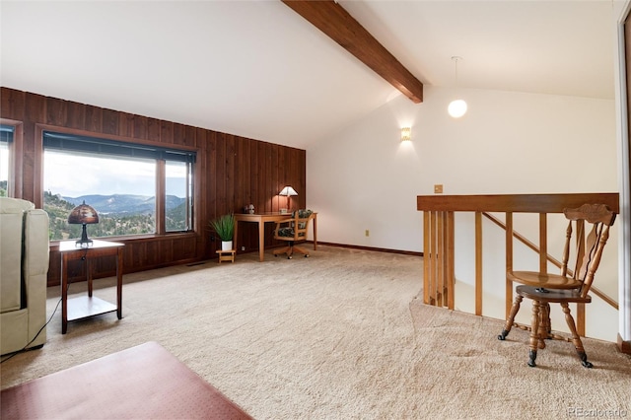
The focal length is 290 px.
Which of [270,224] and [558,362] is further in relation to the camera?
[270,224]

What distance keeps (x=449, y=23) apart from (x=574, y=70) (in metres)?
1.47

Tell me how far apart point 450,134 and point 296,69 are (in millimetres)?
2659

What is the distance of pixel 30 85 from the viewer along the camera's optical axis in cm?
298

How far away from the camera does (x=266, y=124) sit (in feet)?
16.6

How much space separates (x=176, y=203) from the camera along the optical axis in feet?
14.8

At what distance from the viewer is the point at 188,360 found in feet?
5.57

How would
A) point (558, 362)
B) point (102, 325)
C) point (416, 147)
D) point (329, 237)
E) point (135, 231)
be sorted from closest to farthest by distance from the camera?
point (558, 362)
point (102, 325)
point (135, 231)
point (416, 147)
point (329, 237)

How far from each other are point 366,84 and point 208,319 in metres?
4.05

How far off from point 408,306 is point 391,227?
2.82 metres

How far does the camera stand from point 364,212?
562cm

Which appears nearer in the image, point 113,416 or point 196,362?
point 113,416

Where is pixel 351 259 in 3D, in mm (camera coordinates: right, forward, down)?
(581, 4660, 804)

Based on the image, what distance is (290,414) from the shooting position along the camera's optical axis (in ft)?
4.14

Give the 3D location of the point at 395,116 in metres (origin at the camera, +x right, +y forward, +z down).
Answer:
(1.46, 5.24, -1.69)

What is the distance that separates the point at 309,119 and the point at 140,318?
4111 mm

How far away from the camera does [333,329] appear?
2.10 metres

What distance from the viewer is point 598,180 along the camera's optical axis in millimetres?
3562

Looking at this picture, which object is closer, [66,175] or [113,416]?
[113,416]

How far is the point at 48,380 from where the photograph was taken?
2.73ft

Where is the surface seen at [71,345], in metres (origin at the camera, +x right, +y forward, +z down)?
(-1.61, 1.90, 0.89)

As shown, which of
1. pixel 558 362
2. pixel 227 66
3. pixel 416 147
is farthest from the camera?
pixel 416 147

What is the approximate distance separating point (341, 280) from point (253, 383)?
6.71ft
